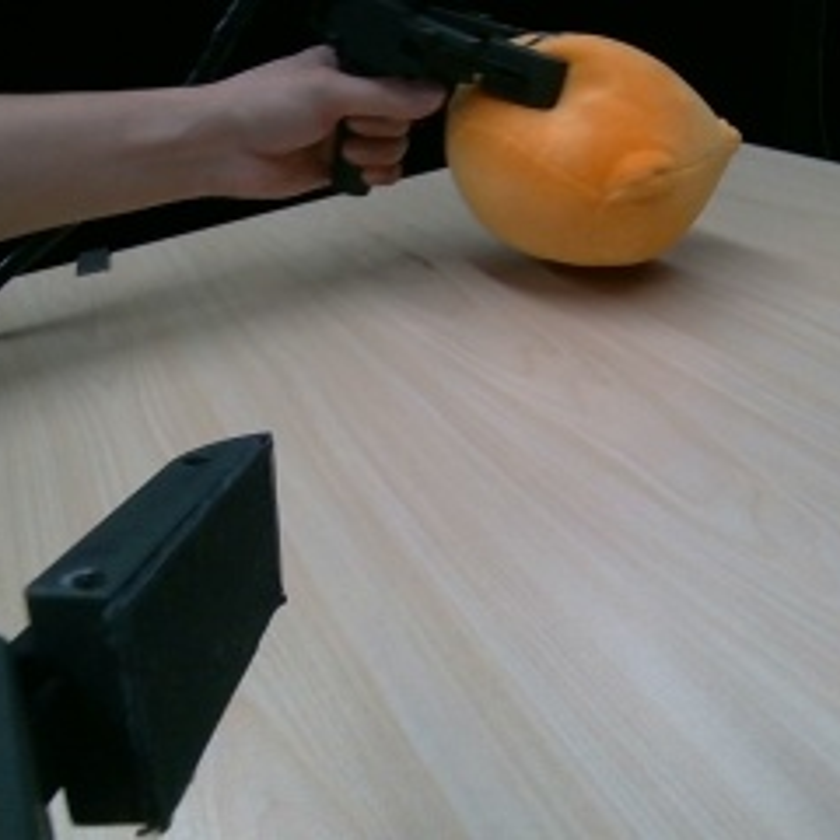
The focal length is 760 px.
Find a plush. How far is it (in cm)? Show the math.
Pixel: (589, 173)
Opposite edges: (500, 236), (664, 63)
Size in the image = sqrt((664 - 500)**2 + (236 - 63)**2) = 238 px
Real size ~ 11.5 cm
Depth = focal length * real size / size in the image = 760 * 11.5 / 238 = 36.7 cm
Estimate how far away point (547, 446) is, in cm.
30.0
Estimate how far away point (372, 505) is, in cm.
27.7
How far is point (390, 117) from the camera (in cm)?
39.4
